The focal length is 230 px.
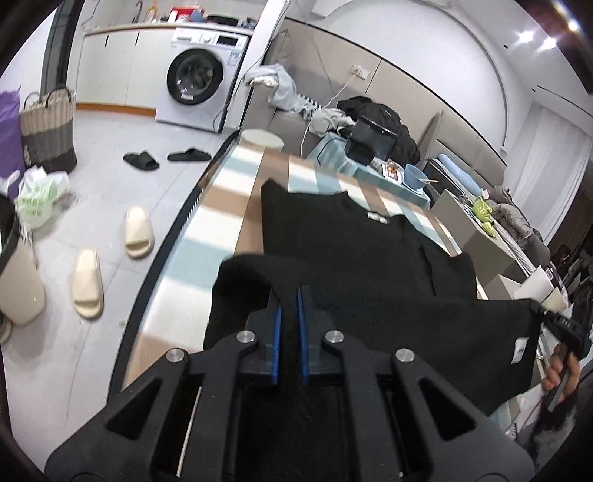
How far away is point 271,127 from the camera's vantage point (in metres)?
1.843

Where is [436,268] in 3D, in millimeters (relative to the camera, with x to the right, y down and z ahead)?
(352, 84, 466)

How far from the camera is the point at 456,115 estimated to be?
100.78 inches

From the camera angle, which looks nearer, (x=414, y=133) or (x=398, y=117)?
(x=398, y=117)

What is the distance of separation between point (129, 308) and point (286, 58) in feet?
7.898

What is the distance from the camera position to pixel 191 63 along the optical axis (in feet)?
5.222

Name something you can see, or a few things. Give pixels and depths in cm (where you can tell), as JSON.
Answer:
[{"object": "black garment", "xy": [356, 256]}, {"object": "blue bowl", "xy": [417, 176], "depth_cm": 147.1}, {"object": "checked table", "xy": [230, 208], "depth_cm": 38.7}, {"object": "washing machine", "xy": [200, 78], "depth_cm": 171.1}]

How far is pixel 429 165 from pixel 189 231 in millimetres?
3506

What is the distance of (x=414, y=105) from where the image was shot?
8.635ft

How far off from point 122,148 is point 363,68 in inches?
114.12

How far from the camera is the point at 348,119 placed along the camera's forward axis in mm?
1746

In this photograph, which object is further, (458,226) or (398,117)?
(398,117)

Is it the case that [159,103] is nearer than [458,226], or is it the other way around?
[458,226]

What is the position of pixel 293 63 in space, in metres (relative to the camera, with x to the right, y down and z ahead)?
(0.038, -1.992, 2.157)

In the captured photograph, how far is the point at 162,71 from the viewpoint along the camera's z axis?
1616 millimetres

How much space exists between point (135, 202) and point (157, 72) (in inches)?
64.98

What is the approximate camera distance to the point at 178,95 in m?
1.702

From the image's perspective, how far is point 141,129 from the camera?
5.600 feet
